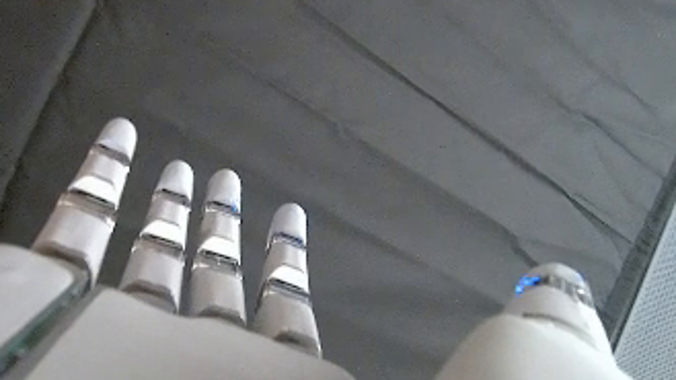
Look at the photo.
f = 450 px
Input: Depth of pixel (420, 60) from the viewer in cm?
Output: 56.3
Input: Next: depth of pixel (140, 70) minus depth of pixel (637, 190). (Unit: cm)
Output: -32.9
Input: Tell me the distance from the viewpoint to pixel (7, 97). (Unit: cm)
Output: 35.5
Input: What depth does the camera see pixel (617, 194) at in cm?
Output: 72.5
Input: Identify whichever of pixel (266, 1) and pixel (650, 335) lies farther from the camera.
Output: pixel (650, 335)
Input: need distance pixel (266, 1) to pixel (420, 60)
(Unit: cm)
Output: 19.4
